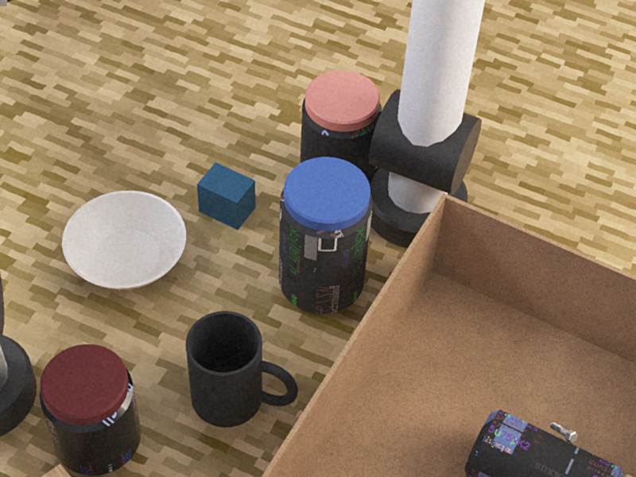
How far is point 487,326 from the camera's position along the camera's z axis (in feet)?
3.767

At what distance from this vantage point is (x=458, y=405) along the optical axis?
1093 mm

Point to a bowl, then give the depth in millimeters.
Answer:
[124,239], 1197 millimeters

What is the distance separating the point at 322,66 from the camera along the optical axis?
1.366m

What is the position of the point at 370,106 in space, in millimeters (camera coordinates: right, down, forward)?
(52, -131, 1161)

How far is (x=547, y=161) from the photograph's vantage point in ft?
4.223

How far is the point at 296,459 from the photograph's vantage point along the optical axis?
98.3 centimetres

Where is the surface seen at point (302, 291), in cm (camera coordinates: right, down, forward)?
(-1.5, 5.1, 112.4)

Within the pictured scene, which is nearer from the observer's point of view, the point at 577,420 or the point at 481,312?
the point at 577,420

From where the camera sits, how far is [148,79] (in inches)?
52.90

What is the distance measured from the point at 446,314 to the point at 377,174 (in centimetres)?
16.9

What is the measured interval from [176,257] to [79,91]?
29.0cm

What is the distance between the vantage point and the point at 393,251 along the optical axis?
120.4cm

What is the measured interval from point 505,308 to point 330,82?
28.6cm

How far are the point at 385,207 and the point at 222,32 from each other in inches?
13.60

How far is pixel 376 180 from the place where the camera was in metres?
1.216

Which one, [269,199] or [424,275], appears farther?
[269,199]

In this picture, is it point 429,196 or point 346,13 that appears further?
point 346,13
